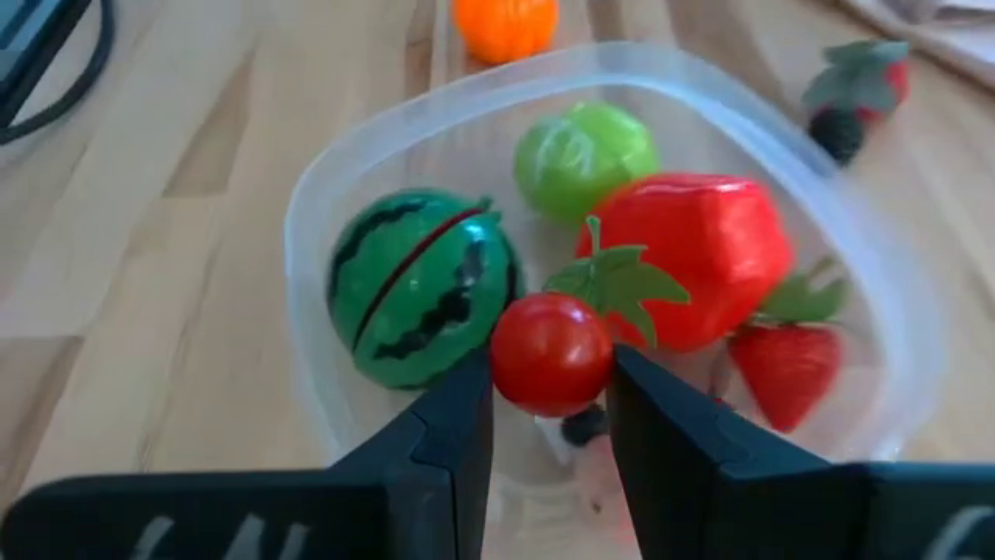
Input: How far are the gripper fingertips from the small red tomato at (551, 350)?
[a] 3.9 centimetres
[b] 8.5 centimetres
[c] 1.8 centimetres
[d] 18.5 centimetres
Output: [c]
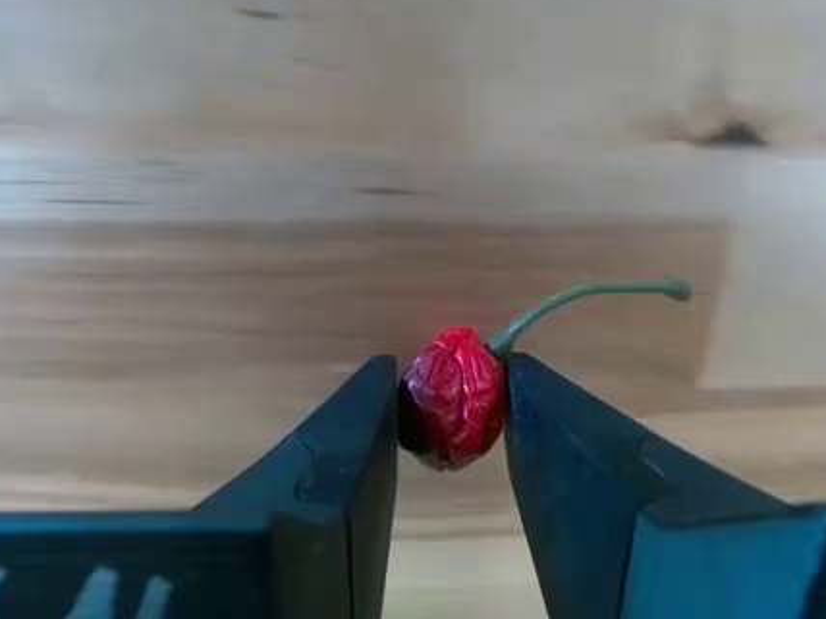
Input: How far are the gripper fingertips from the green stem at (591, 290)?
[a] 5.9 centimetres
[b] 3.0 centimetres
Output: [b]
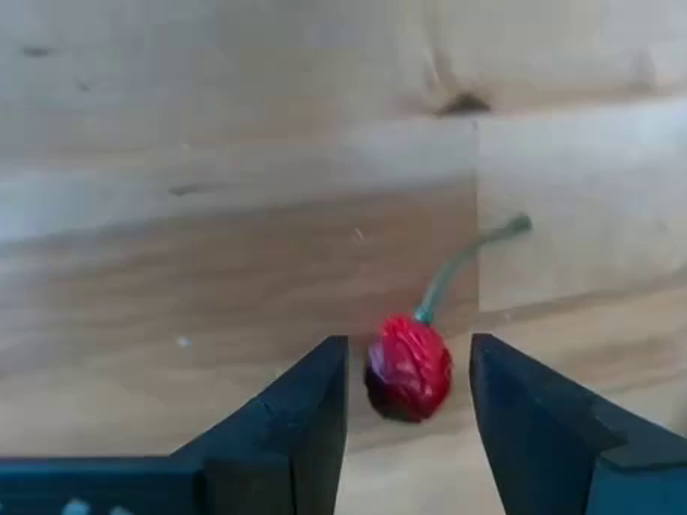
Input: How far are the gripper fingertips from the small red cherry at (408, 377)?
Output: 0.6 centimetres
